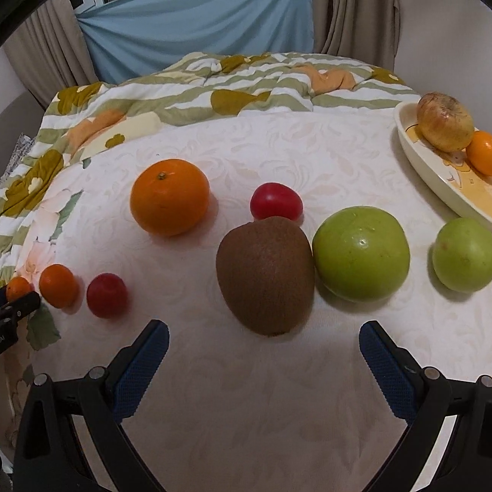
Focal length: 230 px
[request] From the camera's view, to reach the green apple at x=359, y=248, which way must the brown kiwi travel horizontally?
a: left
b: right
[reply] b
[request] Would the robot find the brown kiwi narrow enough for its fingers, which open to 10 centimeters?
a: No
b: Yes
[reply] b
